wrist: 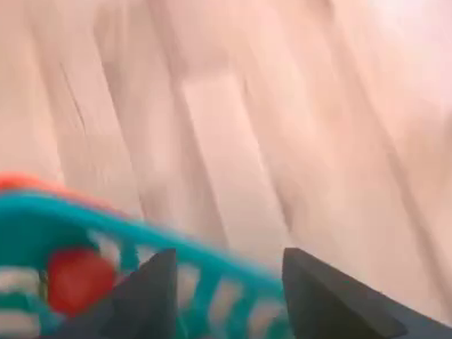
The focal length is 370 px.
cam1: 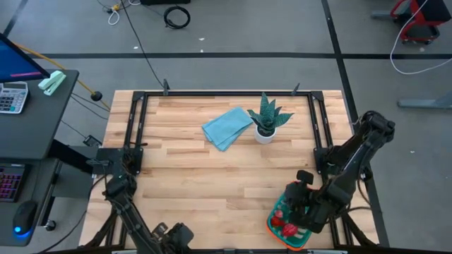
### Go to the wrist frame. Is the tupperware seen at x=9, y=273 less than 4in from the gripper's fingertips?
no

